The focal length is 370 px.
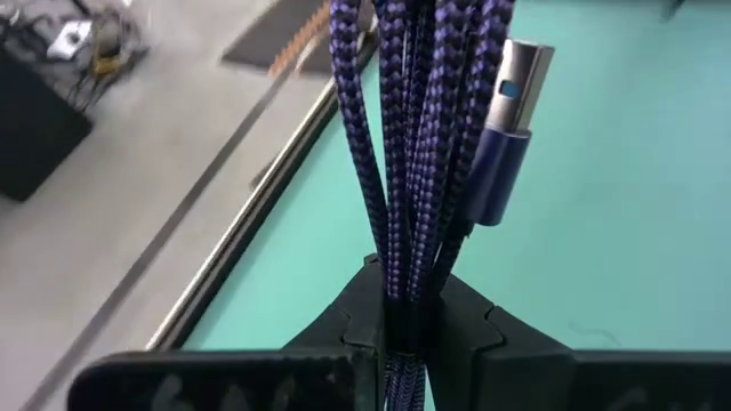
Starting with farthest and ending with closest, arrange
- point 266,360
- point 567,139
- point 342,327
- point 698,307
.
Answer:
point 567,139, point 698,307, point 342,327, point 266,360

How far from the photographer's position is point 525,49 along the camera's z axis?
2.83 inches

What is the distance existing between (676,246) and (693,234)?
1.8cm

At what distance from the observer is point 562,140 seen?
38.7cm

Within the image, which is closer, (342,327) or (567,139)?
(342,327)

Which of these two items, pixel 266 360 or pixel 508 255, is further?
pixel 508 255

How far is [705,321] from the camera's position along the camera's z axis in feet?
0.875

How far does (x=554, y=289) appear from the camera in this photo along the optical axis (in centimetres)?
30.3

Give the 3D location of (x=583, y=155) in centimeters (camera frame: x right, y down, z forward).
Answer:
(21.6, -5.4, 37.0)

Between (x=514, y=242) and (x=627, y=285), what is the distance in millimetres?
91

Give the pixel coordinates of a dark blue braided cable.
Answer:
(416, 137)

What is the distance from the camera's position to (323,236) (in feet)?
1.293

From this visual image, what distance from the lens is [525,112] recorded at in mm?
76

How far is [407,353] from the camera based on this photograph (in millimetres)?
91

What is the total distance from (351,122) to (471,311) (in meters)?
0.044

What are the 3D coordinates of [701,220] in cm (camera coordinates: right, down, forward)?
(27.7, 0.9, 30.4)

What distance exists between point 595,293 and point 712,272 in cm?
8.6

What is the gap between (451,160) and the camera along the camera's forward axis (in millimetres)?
72
